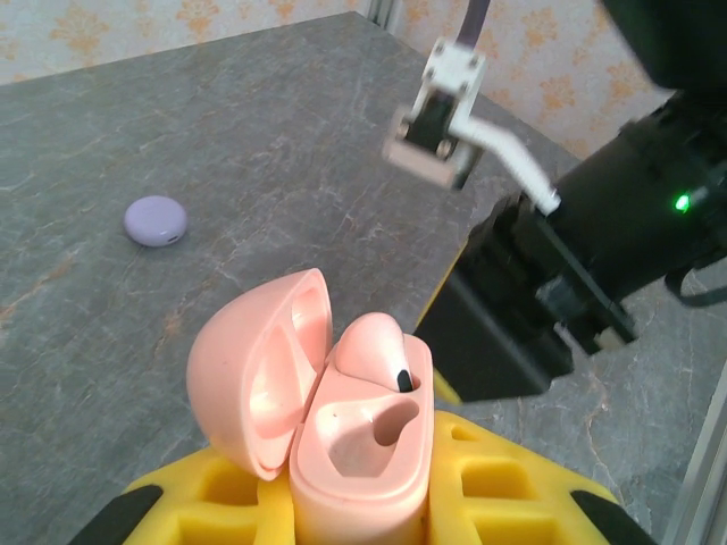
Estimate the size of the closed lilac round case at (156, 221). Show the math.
Real size: about 4.9 cm
Edges: (123, 221), (186, 221)
Size in pixels = 186 - 123 = 63 px
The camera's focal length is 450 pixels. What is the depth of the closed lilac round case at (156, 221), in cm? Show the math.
Depth = focal length * real size / size in pixels = 450 * 4.9 / 63 = 35.0 cm
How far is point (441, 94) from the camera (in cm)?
17.2
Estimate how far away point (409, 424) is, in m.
0.071
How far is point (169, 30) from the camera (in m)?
0.551
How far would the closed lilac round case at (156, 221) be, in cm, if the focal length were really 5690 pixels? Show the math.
Depth = focal length * real size / size in pixels = 5690 * 4.9 / 63 = 442.6 cm
